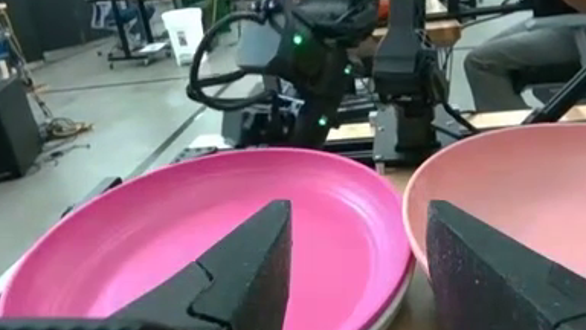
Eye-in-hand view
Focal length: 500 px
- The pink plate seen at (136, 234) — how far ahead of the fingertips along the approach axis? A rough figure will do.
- about 16 centimeters
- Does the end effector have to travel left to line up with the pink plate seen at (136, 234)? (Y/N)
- Y
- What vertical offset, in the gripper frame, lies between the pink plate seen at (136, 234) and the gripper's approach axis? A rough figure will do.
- down by 10 centimeters
